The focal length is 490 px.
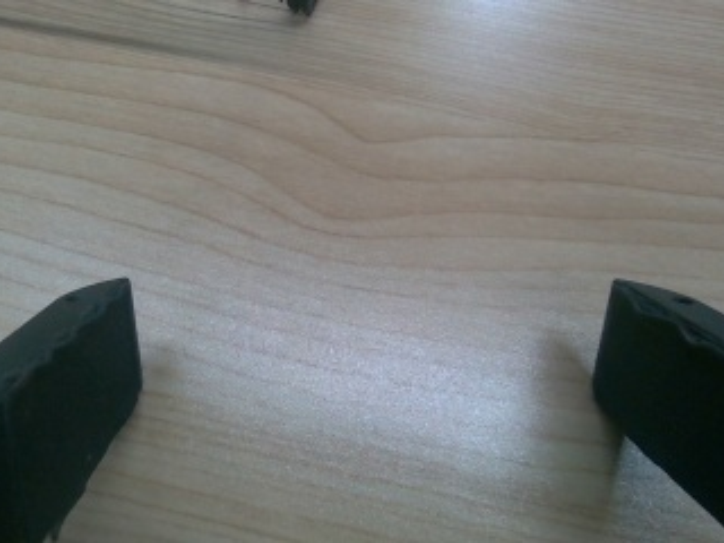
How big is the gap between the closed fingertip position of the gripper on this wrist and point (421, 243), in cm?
1.9

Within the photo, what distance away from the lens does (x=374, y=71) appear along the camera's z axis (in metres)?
0.14

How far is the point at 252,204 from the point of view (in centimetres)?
11.6

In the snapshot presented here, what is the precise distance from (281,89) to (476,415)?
0.10 metres

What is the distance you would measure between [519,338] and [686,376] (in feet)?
0.12

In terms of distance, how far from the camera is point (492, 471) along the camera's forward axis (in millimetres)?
95

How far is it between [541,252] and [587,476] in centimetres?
4.8

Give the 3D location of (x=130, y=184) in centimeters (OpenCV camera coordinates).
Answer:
(-5.7, -2.1, 11.5)

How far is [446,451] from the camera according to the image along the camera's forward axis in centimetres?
9.6

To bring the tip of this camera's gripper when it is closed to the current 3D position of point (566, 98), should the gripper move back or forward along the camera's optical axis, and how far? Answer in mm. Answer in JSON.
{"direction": "forward", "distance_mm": 25}

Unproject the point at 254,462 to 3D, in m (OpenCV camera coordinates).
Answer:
(-0.020, 0.036, 0.091)

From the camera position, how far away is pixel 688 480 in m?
0.07

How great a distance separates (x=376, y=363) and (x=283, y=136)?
0.207 feet

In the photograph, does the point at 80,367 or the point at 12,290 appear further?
the point at 12,290

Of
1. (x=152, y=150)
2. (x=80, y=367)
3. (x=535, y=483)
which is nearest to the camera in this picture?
(x=80, y=367)

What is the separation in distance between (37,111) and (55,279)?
0.05 meters

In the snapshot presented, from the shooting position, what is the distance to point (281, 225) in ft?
0.37

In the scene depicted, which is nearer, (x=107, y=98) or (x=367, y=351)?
(x=367, y=351)

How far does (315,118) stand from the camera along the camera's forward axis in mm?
129

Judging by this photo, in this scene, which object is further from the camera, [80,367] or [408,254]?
[408,254]

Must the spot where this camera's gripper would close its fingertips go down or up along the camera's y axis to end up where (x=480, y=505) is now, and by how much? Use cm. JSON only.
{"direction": "down", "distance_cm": 3.7}

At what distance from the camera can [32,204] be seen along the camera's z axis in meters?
0.11

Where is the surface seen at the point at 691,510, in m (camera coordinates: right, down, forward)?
(0.061, 0.044, 0.096)

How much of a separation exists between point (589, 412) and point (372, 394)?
0.04 metres

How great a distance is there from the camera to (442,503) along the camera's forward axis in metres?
0.09

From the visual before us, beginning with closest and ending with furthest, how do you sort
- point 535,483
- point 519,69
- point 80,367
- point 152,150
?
point 80,367
point 535,483
point 152,150
point 519,69

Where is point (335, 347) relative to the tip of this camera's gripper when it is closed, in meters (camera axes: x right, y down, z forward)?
(-0.005, 0.009, -0.010)
